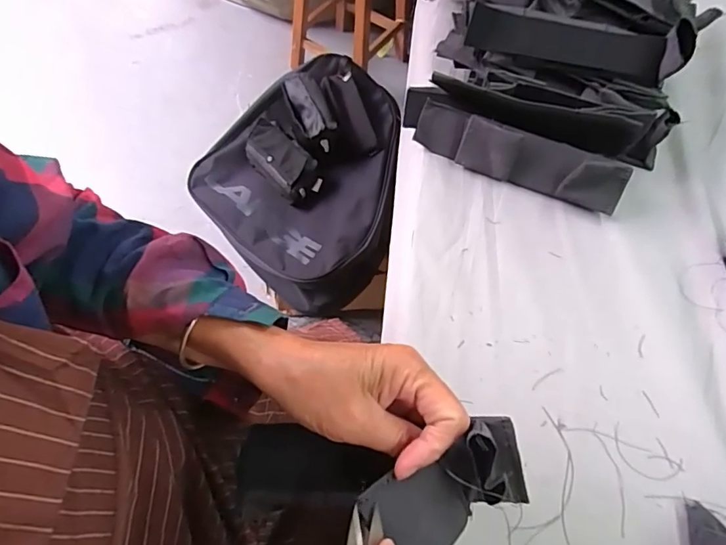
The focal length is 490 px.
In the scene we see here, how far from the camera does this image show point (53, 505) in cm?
20.7

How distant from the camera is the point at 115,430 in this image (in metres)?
0.324

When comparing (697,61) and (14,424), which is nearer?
(14,424)

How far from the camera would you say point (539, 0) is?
47.8cm

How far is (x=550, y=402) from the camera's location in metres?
0.371

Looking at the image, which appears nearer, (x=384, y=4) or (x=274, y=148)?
(x=274, y=148)

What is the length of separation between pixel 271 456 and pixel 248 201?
66.5 cm

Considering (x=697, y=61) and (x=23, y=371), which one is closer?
(x=23, y=371)

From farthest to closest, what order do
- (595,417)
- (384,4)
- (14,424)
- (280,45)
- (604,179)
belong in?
(280,45), (384,4), (604,179), (595,417), (14,424)

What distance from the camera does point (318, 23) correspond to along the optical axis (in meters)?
1.676

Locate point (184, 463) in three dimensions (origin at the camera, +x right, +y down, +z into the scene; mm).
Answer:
(-134, 144, 367)

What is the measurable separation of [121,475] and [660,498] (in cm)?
36.7

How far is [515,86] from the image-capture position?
0.427 meters

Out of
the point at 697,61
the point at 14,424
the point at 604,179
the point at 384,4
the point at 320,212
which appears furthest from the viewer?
the point at 384,4

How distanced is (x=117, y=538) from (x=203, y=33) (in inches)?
72.63

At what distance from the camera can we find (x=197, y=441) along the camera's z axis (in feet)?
1.276

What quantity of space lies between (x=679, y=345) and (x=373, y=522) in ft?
0.998

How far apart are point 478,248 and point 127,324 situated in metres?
0.284

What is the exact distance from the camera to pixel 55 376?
214 millimetres

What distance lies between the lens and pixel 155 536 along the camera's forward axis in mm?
327

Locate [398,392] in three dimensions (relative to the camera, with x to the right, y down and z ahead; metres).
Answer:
(0.019, 0.064, 0.258)

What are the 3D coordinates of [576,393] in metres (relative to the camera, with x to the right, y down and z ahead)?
(0.164, 0.093, 0.375)

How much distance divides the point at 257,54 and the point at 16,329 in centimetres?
161.4
